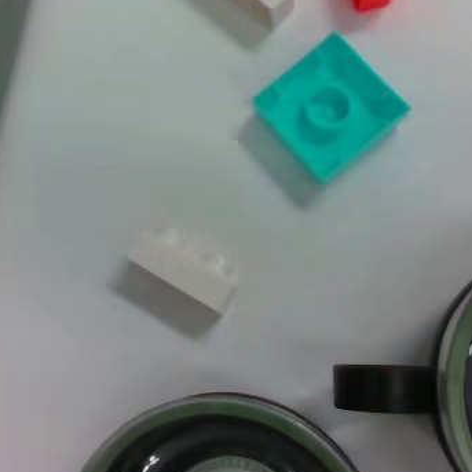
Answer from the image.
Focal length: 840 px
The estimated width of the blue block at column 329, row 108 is 3.2 centimeters.
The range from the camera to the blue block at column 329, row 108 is 24.4 centimeters.
